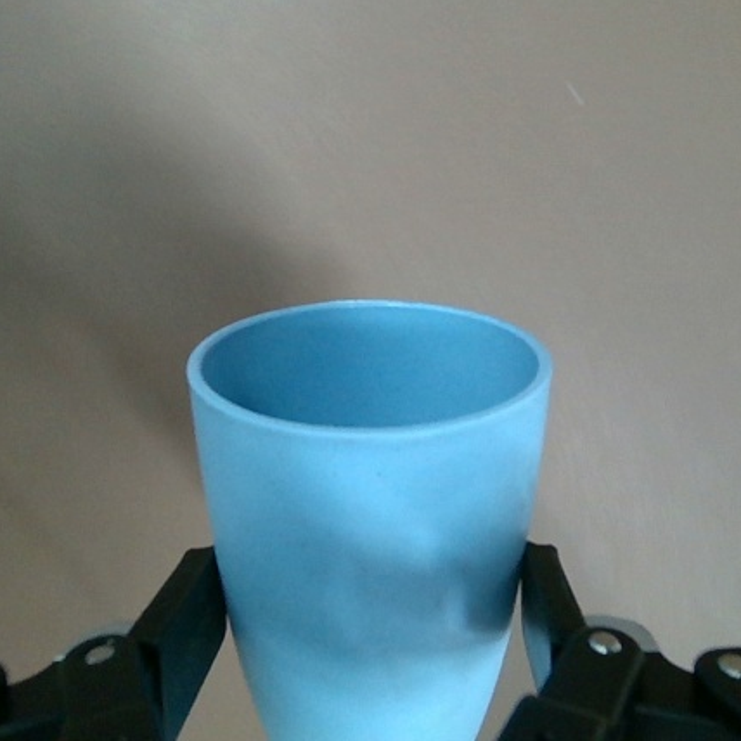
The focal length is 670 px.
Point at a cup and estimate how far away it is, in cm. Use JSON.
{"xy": [333, 554], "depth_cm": 12.4}
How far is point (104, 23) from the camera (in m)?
0.284
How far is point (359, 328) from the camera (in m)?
0.178
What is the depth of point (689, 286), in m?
0.309
